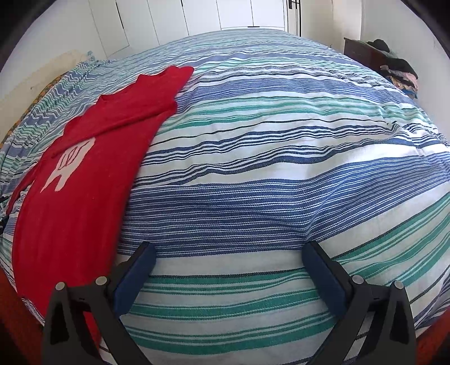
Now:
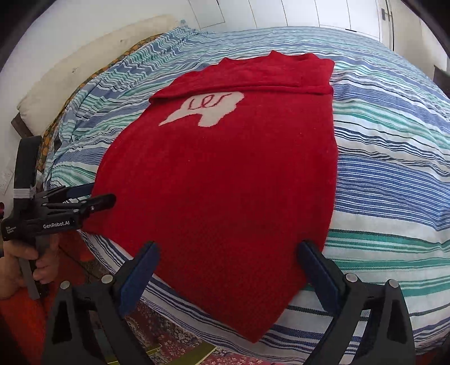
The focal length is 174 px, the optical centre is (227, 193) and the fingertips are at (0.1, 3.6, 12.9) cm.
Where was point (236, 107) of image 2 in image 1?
[82, 160]
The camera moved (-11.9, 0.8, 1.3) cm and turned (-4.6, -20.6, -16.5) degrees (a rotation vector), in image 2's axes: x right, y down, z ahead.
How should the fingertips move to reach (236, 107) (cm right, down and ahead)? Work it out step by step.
Same point in image 1: (82, 160)
Lens distortion: too large to triangulate
Depth by eye ≈ 21.4 cm
Right of the camera ≈ 1.2 cm
Down from the camera ≈ -11.6 cm
From the fingertips = (right, down, depth) - fingertips = (1.2, -11.6, 21.4) - (0.1, 3.6, 12.9) = (1.1, -15.2, 8.5) cm
If I closed now, would that point be between the fingertips? no
